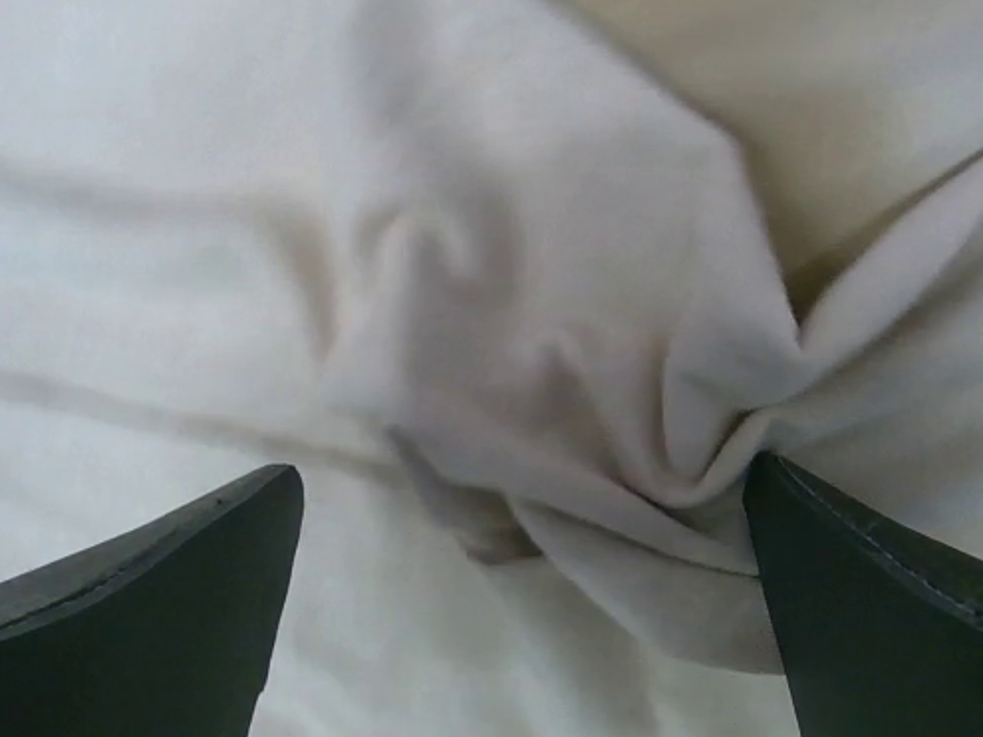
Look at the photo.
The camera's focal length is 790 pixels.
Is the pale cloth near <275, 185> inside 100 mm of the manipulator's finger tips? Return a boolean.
True

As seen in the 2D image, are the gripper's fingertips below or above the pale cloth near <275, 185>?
Below

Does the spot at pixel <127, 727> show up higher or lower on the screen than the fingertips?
Lower

